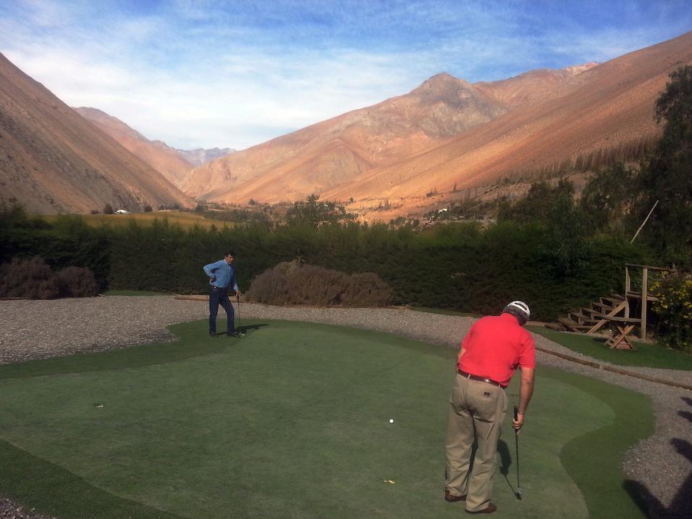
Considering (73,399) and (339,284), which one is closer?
(73,399)

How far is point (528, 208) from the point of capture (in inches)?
1304

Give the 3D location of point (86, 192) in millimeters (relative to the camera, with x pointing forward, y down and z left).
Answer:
(66151, -7462, 29064)

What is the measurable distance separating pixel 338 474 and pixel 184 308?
13509 mm

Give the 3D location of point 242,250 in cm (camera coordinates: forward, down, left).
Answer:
(2234, -35, 388)

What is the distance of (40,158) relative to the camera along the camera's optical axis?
203 feet

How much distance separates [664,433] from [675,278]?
8384 millimetres

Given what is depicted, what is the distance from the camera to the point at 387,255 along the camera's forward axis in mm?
20886

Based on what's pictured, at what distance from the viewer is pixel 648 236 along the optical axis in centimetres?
2123

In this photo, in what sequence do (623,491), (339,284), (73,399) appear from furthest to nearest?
(339,284) → (73,399) → (623,491)

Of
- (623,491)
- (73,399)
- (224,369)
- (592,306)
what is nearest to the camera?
(623,491)

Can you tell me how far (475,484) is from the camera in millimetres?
4952

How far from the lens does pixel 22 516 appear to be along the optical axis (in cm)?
436

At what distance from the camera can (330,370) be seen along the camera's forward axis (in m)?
10.1

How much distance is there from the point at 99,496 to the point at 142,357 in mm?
6045

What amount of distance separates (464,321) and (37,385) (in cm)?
1262

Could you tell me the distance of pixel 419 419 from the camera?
7.53m

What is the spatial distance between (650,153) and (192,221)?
28471 millimetres

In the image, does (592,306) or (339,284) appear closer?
(592,306)

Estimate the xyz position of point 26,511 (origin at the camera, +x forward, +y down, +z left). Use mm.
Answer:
(4429, 1889, 2396)

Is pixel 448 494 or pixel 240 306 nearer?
pixel 448 494

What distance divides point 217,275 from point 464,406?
8211 mm

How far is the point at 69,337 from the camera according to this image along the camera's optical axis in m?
12.4
